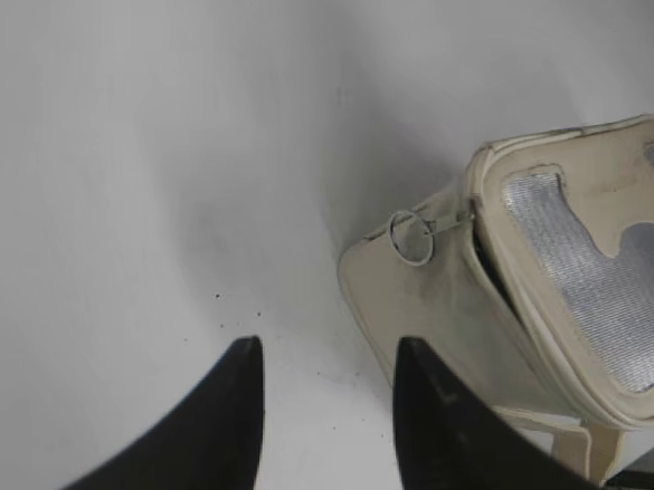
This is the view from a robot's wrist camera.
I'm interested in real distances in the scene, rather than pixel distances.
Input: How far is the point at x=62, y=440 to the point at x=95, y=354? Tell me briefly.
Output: Roughly 4.3 centimetres in a straight line.
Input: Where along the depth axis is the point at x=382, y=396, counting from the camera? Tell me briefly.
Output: Estimated at 35.2 centimetres.
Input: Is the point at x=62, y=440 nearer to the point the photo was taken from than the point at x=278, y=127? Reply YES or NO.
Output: YES
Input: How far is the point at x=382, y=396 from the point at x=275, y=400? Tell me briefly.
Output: My estimate is 7.2 centimetres.
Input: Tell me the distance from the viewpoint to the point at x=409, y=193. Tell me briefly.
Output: I'd estimate 40.8 centimetres.
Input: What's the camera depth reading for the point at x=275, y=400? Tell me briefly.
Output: The point at x=275, y=400 sits about 32.2 centimetres away.
